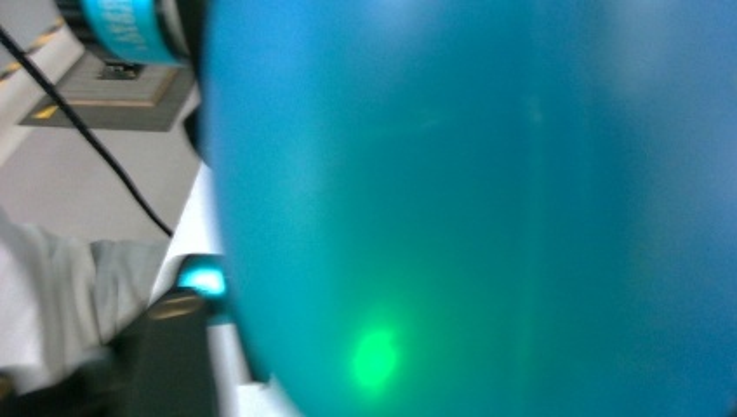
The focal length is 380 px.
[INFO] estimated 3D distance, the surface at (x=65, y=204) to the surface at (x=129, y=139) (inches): 10.9
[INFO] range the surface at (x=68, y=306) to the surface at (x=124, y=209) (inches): 30.9
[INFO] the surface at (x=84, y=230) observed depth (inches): 39.1
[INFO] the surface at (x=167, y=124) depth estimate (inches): 50.4
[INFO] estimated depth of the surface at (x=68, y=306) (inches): 13.5
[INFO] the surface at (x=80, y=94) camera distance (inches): 55.6
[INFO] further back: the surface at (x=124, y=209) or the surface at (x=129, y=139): surface at (x=129, y=139)
